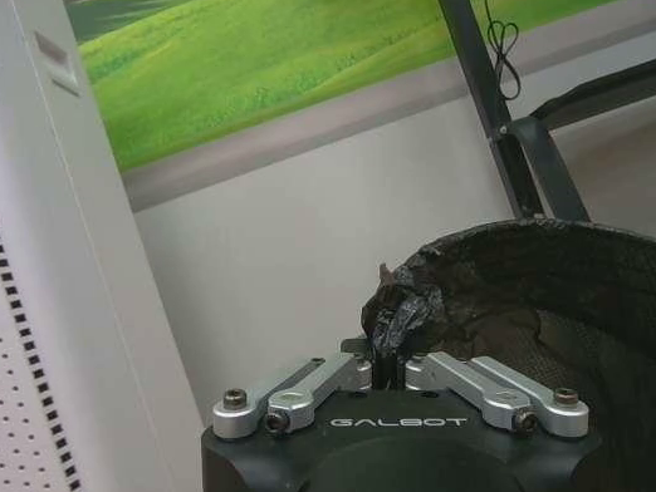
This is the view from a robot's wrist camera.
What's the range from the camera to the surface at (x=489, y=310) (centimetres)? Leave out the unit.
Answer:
28.7
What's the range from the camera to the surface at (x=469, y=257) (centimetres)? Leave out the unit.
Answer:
27.1
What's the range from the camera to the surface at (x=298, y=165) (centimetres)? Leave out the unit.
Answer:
99.4
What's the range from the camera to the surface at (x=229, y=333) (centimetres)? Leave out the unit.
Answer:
100.7
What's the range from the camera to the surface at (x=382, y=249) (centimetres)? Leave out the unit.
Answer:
98.6
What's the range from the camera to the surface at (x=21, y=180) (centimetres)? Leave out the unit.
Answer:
52.0
